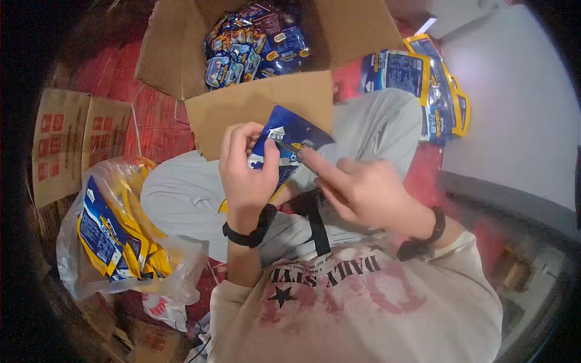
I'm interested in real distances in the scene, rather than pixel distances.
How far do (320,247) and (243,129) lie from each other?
0.306 meters

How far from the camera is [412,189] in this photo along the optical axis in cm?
69.2

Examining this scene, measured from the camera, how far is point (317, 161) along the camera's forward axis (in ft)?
0.784

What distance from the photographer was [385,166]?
21.8 centimetres

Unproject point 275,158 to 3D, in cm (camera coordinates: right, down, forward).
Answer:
(-4.5, -4.1, 25.5)

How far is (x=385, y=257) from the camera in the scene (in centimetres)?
30.6

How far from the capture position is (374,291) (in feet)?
0.774

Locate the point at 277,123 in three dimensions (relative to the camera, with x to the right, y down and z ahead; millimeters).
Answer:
(-44, -96, 264)

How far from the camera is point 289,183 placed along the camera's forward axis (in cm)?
47.3

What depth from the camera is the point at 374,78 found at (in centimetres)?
51.9

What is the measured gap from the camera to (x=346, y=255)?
0.330 metres

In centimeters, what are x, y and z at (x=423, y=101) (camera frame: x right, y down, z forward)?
(37.5, -27.8, 46.5)

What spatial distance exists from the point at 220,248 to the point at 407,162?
0.468 meters

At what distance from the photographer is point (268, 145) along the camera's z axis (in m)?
0.253

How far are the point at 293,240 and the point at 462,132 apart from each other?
69.9 centimetres
